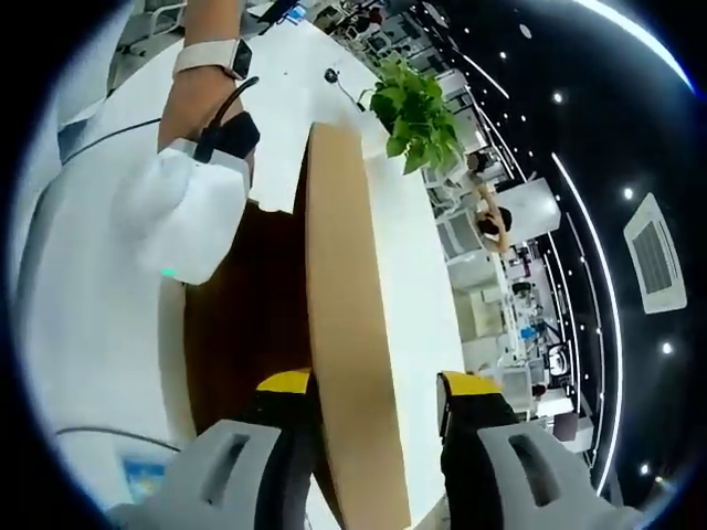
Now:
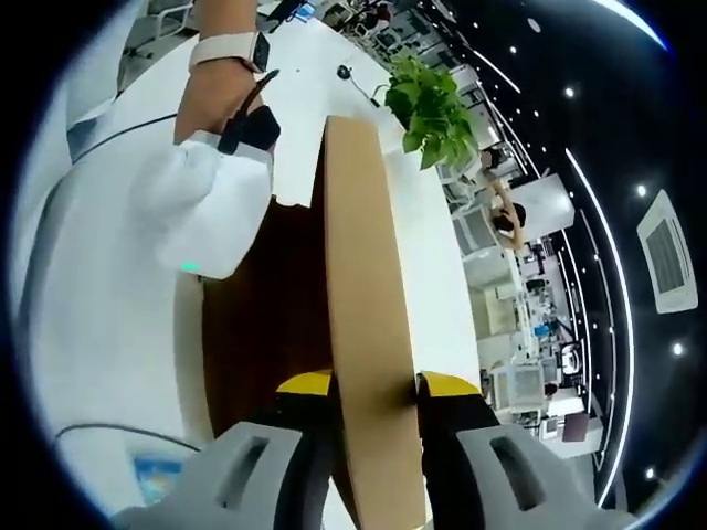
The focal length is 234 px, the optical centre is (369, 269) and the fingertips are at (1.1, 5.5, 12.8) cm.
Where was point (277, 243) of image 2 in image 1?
[257, 249]
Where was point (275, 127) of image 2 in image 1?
[255, 133]
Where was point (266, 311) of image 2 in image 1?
[247, 316]
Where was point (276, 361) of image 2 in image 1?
[257, 365]
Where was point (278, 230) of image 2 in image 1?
[260, 235]
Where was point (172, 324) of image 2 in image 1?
[157, 328]
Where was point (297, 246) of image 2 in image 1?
[277, 252]
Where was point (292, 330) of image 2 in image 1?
[272, 335]
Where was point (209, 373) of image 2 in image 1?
[192, 376]
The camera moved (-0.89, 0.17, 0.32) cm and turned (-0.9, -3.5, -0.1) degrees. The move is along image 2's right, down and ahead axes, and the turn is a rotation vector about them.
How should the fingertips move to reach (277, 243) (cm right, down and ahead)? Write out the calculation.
In image 1: (257, 249)
Lens distortion: small
Without the rotation = (257, 249) rotated by (0.9, 3.5, 0.1) degrees = (274, 246)
Parallax in x = 274 - 277 = -3 px, too small to triangulate
Estimated depth ≈ 28.9 cm
Right of the camera ≈ -12.0 cm
Down from the camera ≈ -3.4 cm
Offset = (right, down, depth) - fingertips = (-12.0, -3.4, 28.9) - (1.1, 5.5, 12.8) = (-13.1, -8.9, 16.1) cm
Would the fingertips close on that exact spot? no
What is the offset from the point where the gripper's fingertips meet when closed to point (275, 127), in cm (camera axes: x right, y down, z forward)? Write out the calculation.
In image 1: (255, 133)
Lens distortion: too large to triangulate
Estimated depth ≈ 13.8 cm
Right of the camera ≈ -6.8 cm
Down from the camera ≈ -10.4 cm
Offset = (right, down, depth) - fingertips = (-6.8, -10.4, 13.8) - (1.1, 5.5, 12.8) = (-7.9, -15.9, 1.0) cm
Would the fingertips close on that exact spot? no
